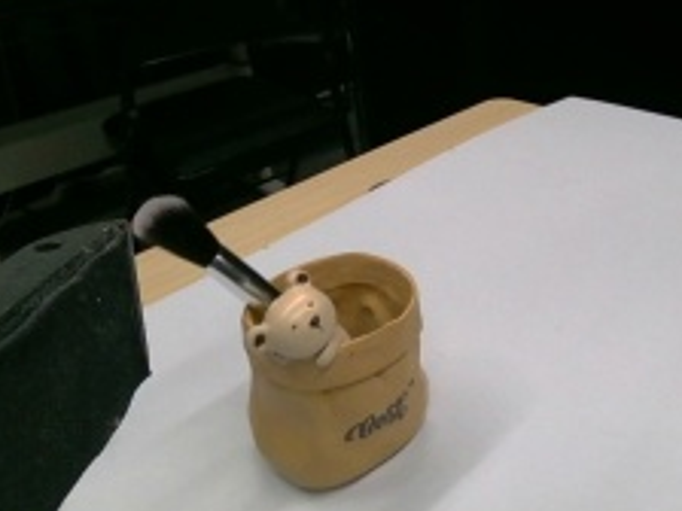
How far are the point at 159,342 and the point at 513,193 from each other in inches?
11.17

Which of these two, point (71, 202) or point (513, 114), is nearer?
point (513, 114)

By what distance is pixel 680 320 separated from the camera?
1.187 ft

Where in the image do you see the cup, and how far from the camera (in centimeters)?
(336,384), 26.8 centimeters

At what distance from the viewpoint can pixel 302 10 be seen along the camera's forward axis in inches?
49.66

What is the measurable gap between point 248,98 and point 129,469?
120.8 centimetres

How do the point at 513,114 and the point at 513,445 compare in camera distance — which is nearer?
the point at 513,445

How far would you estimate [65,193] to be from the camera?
6.546 ft

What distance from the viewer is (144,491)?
1.034ft

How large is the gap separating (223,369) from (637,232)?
292mm

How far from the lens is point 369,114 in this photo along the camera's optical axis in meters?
1.762

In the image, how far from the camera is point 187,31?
44.71 inches

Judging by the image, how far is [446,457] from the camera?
1.003ft

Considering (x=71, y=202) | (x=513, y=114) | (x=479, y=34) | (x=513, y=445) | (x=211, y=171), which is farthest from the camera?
(x=71, y=202)

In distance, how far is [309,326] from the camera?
246 mm

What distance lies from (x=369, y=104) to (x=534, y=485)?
155.2 cm

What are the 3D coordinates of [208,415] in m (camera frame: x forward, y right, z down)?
(0.351, -0.066, 0.082)

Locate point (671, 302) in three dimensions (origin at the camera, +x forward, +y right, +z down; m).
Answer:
(0.377, 0.199, 0.028)
